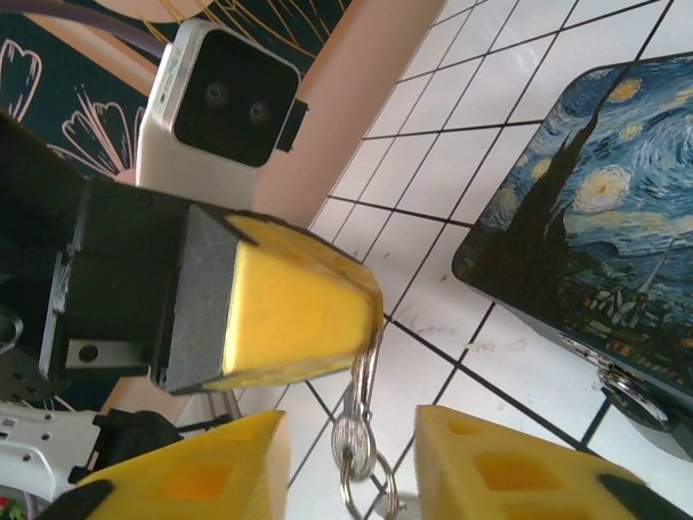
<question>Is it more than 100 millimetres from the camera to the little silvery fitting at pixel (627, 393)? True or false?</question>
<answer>True</answer>
